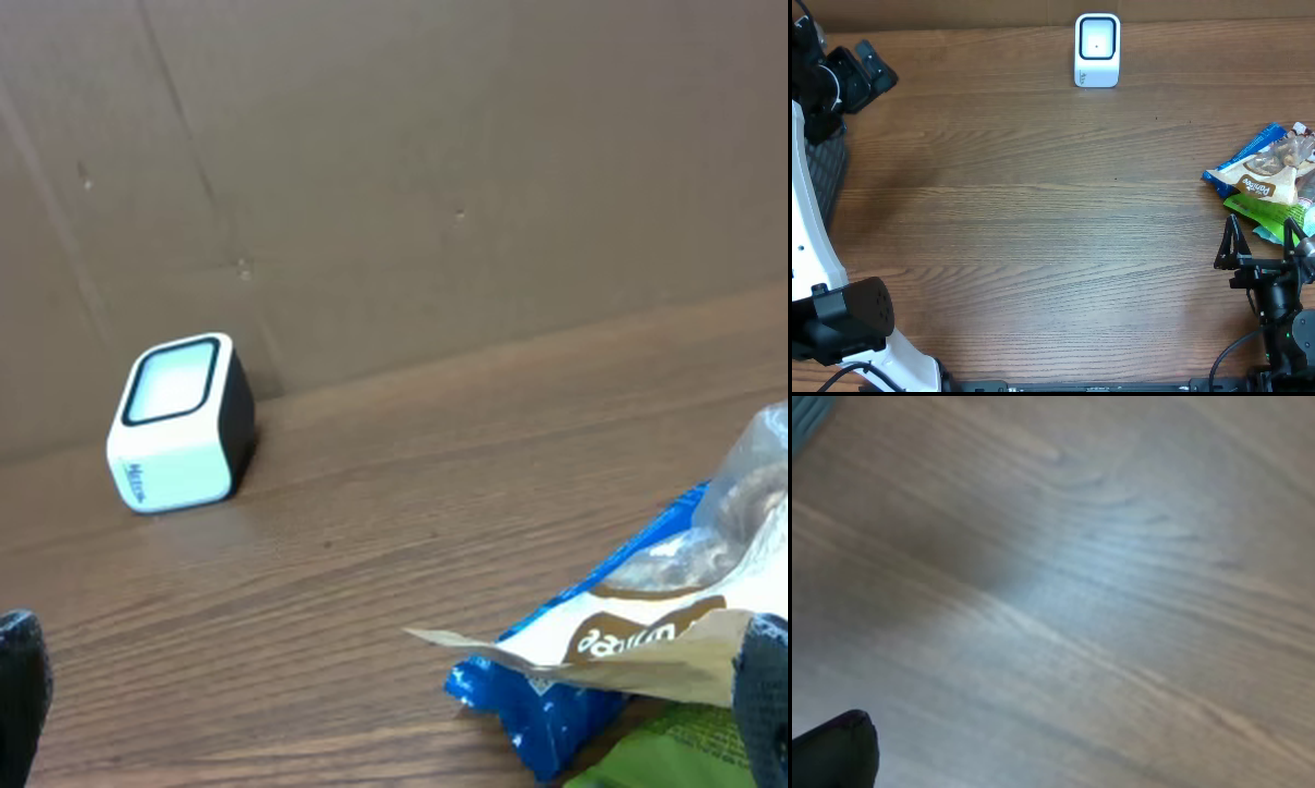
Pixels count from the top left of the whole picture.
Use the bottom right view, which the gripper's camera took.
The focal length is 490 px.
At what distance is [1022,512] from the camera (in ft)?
1.24

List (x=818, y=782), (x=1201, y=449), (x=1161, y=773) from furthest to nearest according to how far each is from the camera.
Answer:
(x=1161, y=773), (x=1201, y=449), (x=818, y=782)

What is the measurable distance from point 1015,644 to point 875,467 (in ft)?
0.53

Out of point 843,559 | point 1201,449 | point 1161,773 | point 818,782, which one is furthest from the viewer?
point 1161,773

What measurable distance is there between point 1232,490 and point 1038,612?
195mm

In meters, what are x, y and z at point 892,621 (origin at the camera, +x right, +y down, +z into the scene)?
(-0.113, 0.020, 0.372)

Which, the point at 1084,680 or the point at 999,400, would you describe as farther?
the point at 1084,680

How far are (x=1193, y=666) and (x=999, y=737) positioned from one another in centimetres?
17.0

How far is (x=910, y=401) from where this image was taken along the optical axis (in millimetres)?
354

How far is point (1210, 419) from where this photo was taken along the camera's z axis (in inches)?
15.36

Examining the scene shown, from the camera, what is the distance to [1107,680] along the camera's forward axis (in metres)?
0.41

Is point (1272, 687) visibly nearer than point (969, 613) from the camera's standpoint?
No

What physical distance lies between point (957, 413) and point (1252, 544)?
26.4 centimetres

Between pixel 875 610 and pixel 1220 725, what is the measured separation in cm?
30.0

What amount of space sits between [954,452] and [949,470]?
1.3cm

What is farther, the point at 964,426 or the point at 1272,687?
the point at 1272,687

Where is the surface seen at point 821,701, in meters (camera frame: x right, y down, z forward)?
(-0.159, 0.076, 0.372)

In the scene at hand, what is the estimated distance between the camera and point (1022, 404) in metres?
0.37

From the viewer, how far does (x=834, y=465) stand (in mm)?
353

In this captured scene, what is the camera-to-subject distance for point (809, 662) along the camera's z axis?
367 millimetres

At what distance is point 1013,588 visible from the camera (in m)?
0.38

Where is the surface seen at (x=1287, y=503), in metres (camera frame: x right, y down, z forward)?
(0.209, -0.079, 0.411)

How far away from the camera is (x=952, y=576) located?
0.38 metres
